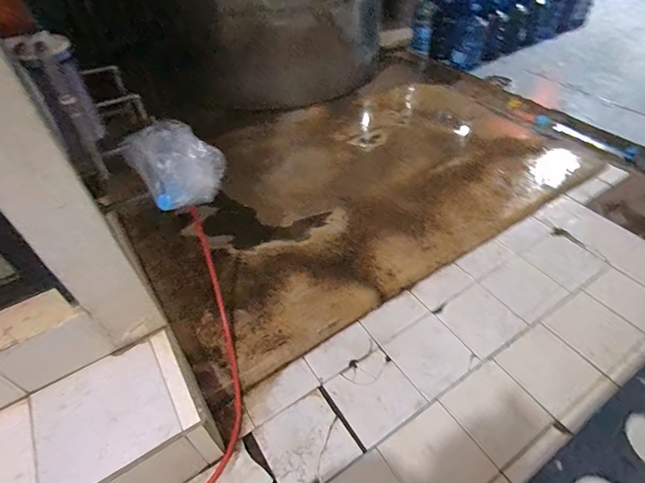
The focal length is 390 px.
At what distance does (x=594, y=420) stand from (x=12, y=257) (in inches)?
69.85

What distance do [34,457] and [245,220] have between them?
53.54 inches

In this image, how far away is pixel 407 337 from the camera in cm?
168.0

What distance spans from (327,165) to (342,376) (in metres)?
1.327

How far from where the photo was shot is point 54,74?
938mm

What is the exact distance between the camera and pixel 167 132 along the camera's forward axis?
4.203 ft

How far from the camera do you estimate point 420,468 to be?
134.9cm

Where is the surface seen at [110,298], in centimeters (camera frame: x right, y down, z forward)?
(-70.4, 19.0, 131.2)

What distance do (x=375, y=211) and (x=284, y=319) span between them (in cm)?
81.4

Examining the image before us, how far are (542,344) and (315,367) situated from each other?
3.067ft

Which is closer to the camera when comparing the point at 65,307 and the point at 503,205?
the point at 65,307

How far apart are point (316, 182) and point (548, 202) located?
4.317ft

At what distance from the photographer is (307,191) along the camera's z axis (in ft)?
7.538

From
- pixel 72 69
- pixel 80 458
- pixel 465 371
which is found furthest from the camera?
pixel 465 371

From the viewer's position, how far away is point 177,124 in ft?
4.413

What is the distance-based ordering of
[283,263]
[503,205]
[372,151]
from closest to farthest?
[283,263] → [503,205] → [372,151]

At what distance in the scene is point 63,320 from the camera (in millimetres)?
1240

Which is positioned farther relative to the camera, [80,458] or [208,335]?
[208,335]

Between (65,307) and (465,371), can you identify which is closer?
(65,307)

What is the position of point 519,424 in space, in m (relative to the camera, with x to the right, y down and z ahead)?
(0.723, 0.670, 1.444)

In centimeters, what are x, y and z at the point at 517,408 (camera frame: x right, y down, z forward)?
(72.9, 62.7, 147.7)

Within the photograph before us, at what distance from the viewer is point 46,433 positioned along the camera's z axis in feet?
4.064

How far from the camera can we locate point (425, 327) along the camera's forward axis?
1712mm
